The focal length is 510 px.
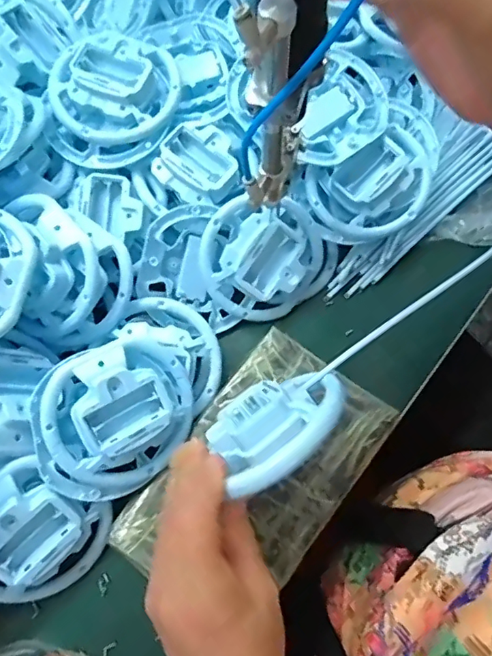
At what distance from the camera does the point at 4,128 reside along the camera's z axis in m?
0.366

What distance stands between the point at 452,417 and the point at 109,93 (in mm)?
462

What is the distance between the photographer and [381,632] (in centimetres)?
31.9

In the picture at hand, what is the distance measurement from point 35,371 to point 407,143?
14.00 inches

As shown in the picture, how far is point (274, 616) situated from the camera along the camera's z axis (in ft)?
0.877

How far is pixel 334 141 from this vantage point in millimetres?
428

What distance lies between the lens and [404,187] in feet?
1.391

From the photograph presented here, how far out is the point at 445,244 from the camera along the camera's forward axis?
0.463 metres

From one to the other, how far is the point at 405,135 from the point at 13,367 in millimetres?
367

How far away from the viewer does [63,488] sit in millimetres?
349

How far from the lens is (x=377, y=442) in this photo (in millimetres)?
387

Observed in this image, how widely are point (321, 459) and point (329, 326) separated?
120 millimetres

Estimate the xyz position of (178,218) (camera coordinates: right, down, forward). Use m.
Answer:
(-0.053, -0.087, 0.402)

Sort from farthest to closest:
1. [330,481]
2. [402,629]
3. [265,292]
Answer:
[265,292]
[330,481]
[402,629]

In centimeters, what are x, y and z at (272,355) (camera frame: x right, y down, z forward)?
(2.1, 2.2, 40.7)

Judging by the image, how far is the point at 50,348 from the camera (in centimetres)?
40.3

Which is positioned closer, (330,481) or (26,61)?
(330,481)

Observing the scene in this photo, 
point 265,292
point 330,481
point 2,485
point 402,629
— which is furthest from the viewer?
point 265,292

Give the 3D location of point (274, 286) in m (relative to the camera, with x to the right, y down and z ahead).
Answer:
(0.024, -0.034, 0.416)

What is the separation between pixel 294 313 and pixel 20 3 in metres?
0.351

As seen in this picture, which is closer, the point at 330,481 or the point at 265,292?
the point at 330,481

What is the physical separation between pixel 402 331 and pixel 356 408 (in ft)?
0.281

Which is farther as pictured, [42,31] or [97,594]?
[42,31]
